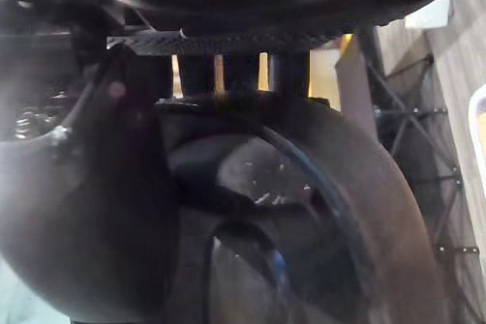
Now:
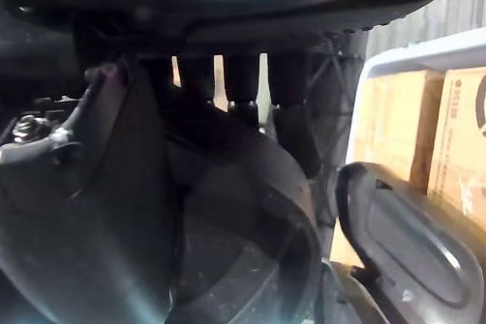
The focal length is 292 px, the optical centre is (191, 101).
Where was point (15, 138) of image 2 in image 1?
on the gripper
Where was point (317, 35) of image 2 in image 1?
on the gripper
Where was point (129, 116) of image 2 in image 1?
on the gripper
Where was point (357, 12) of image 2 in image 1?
on the gripper
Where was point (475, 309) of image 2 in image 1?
out of view
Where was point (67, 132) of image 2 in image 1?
on the gripper
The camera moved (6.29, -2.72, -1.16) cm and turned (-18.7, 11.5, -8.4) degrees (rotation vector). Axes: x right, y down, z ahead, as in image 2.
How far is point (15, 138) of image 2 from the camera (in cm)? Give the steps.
In image 1: it moves with the camera, so can't triangulate
Depth by eye ≈ 4.9 cm
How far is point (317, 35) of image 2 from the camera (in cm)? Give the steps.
In image 1: it moves with the camera, so can't triangulate
Depth by eye ≈ 6.8 cm
